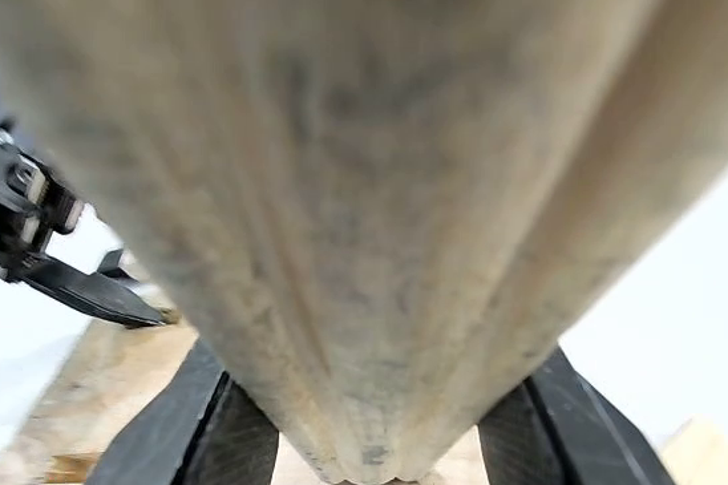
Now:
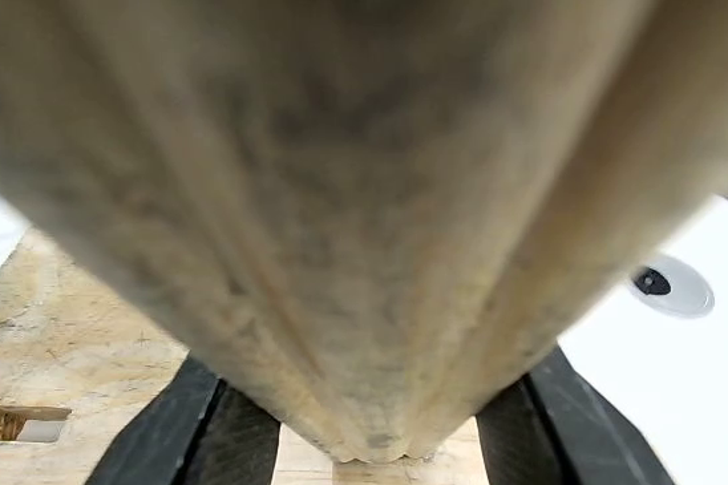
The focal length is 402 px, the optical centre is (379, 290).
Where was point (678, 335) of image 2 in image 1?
out of view
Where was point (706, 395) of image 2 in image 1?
out of view
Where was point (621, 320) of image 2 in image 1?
out of view
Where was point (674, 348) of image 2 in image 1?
out of view
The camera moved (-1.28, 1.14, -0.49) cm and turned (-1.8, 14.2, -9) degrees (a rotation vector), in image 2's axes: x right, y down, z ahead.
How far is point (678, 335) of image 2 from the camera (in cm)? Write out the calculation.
Same point in image 1: out of view, so can't triangulate
Estimated depth ≈ 20.9 cm
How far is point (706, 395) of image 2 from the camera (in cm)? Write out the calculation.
Same point in image 1: out of view, so can't triangulate
Estimated depth ≈ 18.8 cm
